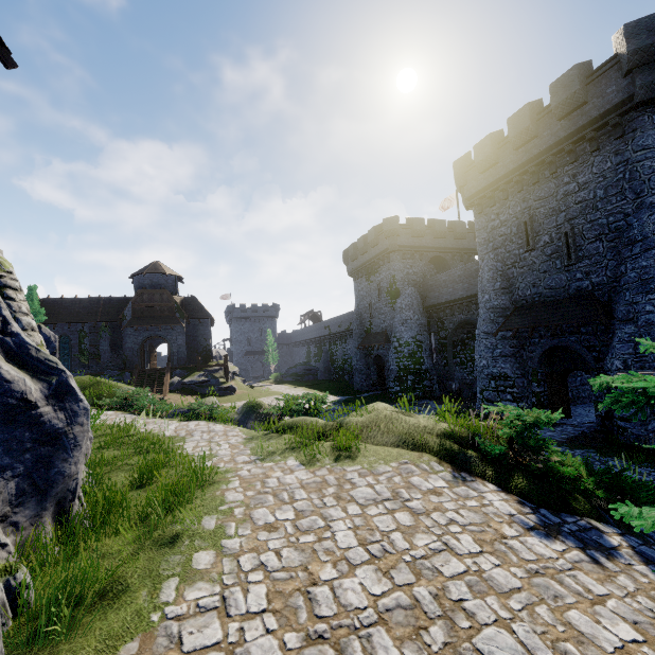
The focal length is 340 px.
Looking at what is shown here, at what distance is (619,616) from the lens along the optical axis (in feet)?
11.6

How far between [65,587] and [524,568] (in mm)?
4970

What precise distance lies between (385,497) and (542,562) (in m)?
2.19

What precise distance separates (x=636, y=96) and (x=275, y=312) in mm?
70394

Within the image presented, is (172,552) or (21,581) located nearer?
(21,581)

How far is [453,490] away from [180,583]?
4327 mm

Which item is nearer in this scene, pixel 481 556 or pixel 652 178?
pixel 481 556

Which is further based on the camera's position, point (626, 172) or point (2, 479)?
point (626, 172)

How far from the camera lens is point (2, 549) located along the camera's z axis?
3332mm

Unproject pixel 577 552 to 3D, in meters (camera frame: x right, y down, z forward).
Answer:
(3.40, 3.06, 4.57)

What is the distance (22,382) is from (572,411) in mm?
25028

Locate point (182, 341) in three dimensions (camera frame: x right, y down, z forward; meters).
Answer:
(-16.91, 1.67, 39.81)

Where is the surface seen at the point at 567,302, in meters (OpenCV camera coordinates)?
(12.12, -1.26, 17.01)

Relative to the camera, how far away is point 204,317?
43.2m

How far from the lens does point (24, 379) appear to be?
13.2 ft

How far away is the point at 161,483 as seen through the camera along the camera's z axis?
5161 millimetres

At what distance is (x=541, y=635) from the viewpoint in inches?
127

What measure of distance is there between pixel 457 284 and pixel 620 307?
47.2 feet

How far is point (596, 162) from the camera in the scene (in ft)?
51.8

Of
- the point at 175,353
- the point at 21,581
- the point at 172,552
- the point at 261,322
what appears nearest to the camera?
the point at 21,581

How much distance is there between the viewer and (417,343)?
30.9 meters

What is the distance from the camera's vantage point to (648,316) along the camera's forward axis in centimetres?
1351

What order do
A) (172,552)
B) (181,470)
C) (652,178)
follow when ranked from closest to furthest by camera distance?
(172,552) → (181,470) → (652,178)
